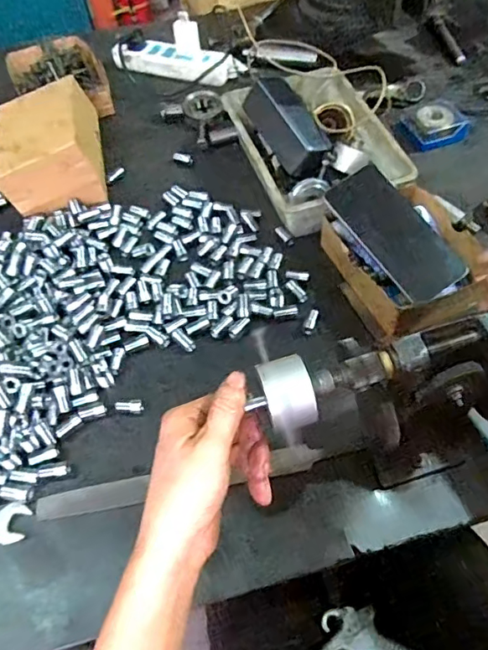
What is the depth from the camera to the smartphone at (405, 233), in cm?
56.1
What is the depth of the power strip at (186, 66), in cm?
84.0
